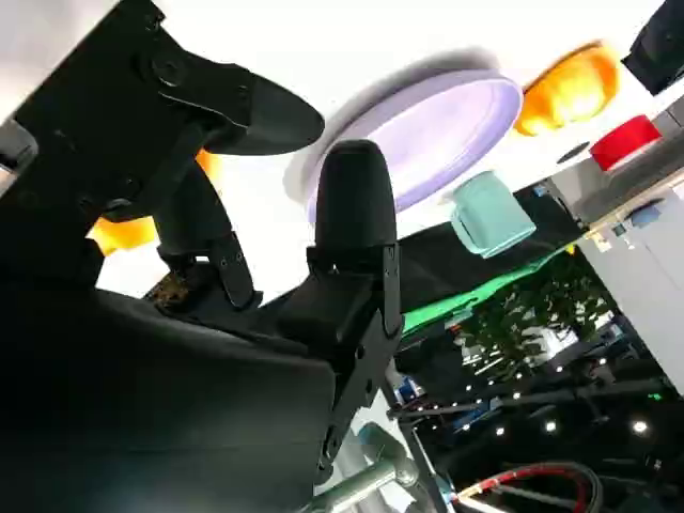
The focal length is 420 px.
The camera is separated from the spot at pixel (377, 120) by 0.8 ft.
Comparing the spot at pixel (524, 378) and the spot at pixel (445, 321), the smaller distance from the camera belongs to the spot at pixel (445, 321).
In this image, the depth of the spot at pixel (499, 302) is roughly 13.1 ft.
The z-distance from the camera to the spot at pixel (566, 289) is 11.8 ft.
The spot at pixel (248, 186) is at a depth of 1.0 ft.
